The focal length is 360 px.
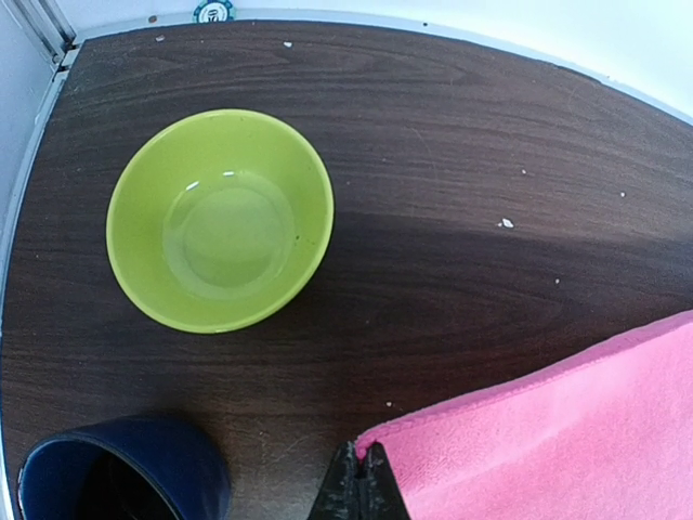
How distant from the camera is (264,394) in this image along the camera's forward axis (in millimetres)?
192

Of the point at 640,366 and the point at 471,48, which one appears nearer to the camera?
the point at 640,366

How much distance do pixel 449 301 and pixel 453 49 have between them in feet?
0.706

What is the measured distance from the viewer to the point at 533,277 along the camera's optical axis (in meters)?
0.227

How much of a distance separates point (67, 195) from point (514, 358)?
1.072ft

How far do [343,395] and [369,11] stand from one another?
0.316 m

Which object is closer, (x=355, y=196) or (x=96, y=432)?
(x=96, y=432)

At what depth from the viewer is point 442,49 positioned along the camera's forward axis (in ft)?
0.862

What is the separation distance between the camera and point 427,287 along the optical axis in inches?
8.53

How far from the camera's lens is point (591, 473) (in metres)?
0.178

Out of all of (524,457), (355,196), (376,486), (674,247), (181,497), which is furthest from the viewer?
(674,247)

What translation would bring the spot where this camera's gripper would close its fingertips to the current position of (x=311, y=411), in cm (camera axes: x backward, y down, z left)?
(-10.0, 2.6, 2.6)

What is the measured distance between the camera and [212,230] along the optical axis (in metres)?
0.197

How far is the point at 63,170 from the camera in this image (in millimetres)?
203

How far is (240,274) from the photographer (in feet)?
0.644

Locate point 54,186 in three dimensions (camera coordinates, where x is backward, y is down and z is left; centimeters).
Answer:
(-20.0, -6.2, 22.1)

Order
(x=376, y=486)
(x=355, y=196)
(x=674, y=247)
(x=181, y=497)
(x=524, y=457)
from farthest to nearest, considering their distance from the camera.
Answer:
1. (x=674, y=247)
2. (x=355, y=196)
3. (x=524, y=457)
4. (x=181, y=497)
5. (x=376, y=486)

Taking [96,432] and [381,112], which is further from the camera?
[381,112]

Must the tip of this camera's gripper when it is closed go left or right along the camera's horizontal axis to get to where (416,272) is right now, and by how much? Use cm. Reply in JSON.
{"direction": "right", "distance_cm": 3.6}

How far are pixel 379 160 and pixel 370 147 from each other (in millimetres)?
11

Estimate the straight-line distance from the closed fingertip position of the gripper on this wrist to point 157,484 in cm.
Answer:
7.6

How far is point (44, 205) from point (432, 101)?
0.983 feet

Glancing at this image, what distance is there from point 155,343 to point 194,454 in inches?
2.91

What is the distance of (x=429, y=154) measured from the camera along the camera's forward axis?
0.237m

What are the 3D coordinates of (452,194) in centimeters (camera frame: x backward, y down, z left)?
(-23.2, -5.1, -6.4)

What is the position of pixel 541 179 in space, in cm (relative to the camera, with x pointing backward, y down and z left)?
(-24.6, -7.0, -14.1)

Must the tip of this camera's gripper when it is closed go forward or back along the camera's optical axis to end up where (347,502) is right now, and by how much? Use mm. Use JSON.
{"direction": "back", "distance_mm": 27}
